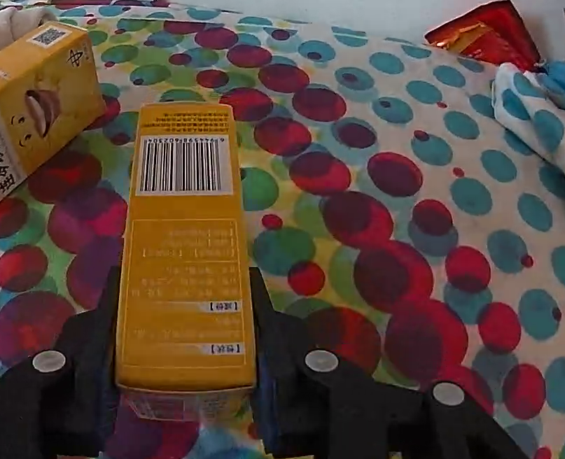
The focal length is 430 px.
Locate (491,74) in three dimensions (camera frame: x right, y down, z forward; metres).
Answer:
(0.154, -0.101, 0.267)

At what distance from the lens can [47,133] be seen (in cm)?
16.8

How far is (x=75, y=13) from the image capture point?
0.261 meters

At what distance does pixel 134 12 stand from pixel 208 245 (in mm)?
247

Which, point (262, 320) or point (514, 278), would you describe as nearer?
point (262, 320)

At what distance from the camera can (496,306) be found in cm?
16.0

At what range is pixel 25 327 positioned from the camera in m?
0.131

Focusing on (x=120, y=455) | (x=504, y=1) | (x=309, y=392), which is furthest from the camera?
(x=504, y=1)

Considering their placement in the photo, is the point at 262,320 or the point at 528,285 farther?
the point at 528,285

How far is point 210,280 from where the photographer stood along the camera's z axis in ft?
0.295

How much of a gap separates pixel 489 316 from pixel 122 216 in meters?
0.154

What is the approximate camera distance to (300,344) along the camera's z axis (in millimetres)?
88

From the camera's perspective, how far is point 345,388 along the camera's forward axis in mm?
76

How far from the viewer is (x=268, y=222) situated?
17.3 cm

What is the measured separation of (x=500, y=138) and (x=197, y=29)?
0.663 feet

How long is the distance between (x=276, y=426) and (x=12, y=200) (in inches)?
6.10

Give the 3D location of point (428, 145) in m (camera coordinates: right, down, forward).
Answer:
(0.077, -0.040, 0.212)

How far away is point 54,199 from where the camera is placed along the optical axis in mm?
166

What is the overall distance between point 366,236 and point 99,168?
0.393ft

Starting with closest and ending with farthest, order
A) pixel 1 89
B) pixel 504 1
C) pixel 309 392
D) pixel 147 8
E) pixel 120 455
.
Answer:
pixel 309 392
pixel 120 455
pixel 1 89
pixel 504 1
pixel 147 8

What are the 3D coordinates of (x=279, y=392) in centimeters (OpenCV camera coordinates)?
(0.1, 3.0, 7.6)

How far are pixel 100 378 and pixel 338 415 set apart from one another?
1.69 inches
